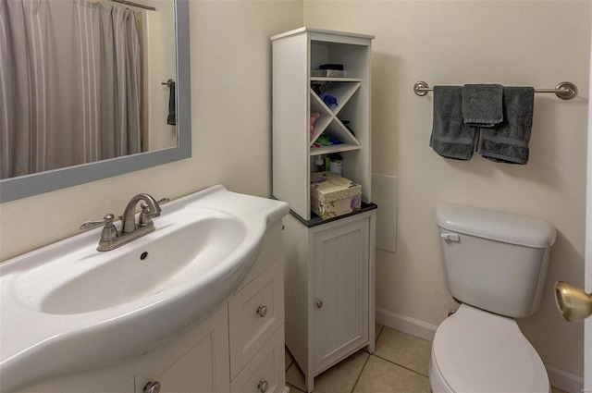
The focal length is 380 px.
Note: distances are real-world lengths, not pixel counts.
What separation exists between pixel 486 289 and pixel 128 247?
1363 millimetres

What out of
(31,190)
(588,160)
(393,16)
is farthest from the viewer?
(393,16)

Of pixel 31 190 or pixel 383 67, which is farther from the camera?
pixel 383 67

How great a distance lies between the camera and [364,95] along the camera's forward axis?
174 centimetres

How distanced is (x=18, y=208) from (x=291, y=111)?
1.03 m

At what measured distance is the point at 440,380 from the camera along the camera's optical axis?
1238 millimetres

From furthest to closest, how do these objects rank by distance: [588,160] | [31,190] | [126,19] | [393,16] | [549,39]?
1. [393,16]
2. [549,39]
3. [126,19]
4. [31,190]
5. [588,160]

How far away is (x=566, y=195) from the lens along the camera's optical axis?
1526 millimetres

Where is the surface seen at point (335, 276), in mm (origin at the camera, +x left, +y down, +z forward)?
(-177, 357, 1726)

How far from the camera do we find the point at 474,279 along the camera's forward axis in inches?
62.9

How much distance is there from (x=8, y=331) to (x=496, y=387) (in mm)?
1271

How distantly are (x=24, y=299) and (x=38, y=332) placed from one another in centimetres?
18

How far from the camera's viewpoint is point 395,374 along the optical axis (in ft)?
5.92

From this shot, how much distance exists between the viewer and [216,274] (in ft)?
2.83

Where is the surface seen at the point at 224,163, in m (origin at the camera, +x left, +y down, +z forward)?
(0.30, -0.14, 1.60)

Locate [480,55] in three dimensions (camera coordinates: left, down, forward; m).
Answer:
(-0.78, -0.59, 1.61)

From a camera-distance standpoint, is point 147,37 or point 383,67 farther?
point 383,67

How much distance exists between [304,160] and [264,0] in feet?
2.45

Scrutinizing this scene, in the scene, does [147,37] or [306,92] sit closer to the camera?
[147,37]

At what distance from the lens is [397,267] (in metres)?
2.03

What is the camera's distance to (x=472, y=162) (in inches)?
66.9

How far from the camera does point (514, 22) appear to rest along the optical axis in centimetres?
153

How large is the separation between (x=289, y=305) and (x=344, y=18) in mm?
1415
